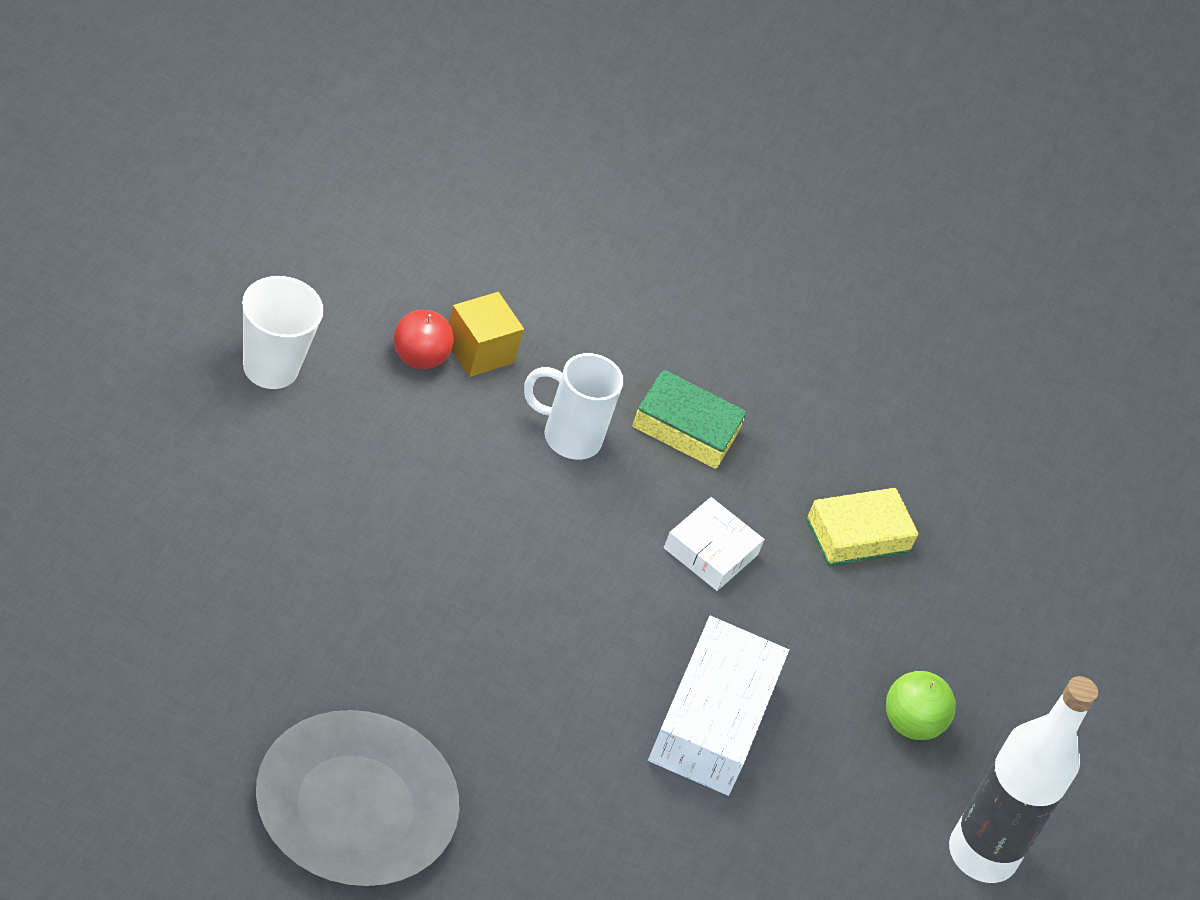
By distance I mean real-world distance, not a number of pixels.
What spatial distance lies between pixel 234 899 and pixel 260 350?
0.65m

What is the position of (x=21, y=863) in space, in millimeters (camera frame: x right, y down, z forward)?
(-551, 394, 2719)

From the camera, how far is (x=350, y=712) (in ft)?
9.46

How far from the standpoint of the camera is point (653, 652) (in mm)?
3040

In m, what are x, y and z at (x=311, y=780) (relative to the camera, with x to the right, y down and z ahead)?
(-0.287, 0.329, 2.843)

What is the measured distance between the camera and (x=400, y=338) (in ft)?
10.45

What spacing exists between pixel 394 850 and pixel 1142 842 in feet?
2.64

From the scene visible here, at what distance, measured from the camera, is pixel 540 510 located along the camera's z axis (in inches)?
123.16

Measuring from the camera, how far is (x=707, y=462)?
3217 millimetres

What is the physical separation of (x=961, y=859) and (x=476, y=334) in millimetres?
790

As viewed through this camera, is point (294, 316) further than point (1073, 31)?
No

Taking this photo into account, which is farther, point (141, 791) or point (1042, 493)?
point (1042, 493)

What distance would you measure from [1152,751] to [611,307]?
80.4 centimetres

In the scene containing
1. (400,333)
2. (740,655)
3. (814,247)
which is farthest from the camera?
(814,247)

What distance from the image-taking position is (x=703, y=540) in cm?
311.2

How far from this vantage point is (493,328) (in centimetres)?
320.1

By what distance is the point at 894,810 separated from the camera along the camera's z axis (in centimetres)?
297.8
